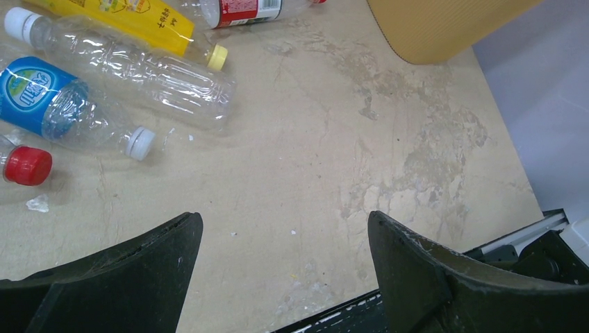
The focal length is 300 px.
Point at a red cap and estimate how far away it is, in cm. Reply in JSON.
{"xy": [28, 165], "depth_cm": 23.9}
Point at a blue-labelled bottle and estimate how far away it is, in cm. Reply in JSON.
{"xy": [48, 104], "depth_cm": 24.7}
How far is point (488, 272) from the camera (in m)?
0.074
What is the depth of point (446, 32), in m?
0.470
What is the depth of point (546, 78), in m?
0.596
